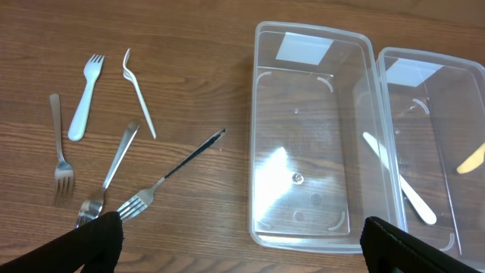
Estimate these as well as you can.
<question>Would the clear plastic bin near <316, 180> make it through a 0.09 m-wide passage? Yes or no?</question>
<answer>No</answer>
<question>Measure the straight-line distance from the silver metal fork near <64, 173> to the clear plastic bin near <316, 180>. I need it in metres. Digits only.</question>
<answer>0.380</answer>
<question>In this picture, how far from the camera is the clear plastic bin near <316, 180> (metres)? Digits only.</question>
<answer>0.399</answer>
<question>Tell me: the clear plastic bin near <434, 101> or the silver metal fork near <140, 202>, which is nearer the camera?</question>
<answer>silver metal fork</answer>
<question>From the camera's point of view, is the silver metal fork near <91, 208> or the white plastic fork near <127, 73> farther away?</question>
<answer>white plastic fork</answer>
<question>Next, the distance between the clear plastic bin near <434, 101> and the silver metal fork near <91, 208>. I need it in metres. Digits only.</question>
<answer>0.624</answer>
